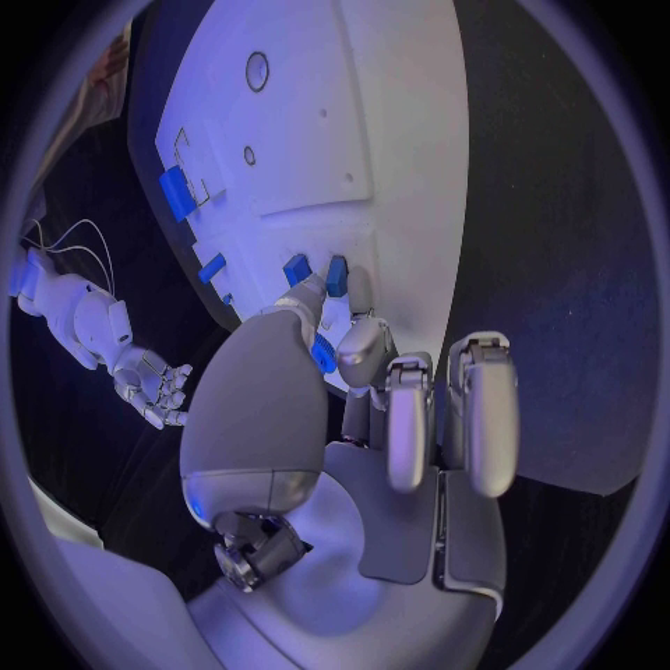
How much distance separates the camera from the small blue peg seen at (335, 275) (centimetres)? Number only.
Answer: 12.0
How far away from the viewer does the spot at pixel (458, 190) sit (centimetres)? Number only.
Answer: 6.9
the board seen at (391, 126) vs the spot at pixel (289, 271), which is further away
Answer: spot at pixel (289, 271)
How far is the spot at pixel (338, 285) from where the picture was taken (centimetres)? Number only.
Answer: 11.9
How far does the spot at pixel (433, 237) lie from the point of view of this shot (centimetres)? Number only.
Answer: 9.1
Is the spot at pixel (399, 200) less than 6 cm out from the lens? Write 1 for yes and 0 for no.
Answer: 0
